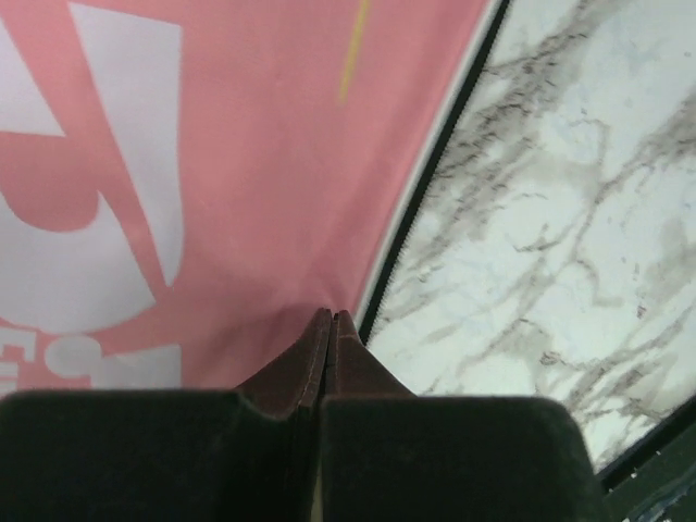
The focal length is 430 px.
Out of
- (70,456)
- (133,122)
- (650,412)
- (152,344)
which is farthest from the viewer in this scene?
(650,412)

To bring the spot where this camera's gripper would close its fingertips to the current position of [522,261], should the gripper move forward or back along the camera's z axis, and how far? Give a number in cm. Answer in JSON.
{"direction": "forward", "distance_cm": 5.4}

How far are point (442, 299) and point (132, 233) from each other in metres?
0.131

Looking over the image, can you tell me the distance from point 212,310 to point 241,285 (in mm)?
11

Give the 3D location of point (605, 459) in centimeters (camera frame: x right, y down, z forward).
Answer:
(17.5, 13.3, 29.0)

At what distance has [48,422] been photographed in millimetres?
33

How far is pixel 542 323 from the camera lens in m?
0.222

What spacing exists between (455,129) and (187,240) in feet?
0.365

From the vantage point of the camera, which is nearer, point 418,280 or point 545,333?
point 418,280

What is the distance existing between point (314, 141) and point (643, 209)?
0.636 feet

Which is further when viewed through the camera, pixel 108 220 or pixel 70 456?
pixel 108 220

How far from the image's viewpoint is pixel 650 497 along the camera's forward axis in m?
0.332

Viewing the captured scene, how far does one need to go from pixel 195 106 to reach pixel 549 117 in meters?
0.149

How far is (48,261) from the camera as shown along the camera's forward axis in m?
0.104

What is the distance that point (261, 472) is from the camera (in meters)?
0.049

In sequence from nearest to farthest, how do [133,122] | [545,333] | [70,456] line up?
[70,456]
[133,122]
[545,333]

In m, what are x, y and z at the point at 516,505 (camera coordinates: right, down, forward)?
(0.011, 0.017, 0.029)

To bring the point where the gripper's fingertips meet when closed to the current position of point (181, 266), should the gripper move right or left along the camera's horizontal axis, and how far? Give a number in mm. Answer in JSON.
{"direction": "left", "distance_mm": 41}

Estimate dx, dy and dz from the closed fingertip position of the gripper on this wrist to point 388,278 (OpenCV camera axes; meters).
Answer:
(0.022, -0.013, 0.030)

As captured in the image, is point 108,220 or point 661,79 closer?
point 108,220

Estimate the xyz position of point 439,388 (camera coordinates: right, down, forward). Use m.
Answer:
(0.044, 0.061, 0.211)

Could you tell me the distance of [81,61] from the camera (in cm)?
9.3

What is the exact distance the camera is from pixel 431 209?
6.95 inches

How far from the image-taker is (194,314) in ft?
0.407

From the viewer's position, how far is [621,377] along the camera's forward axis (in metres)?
0.265

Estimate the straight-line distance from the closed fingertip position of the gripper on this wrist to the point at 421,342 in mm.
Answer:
64

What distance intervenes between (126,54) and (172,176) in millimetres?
29
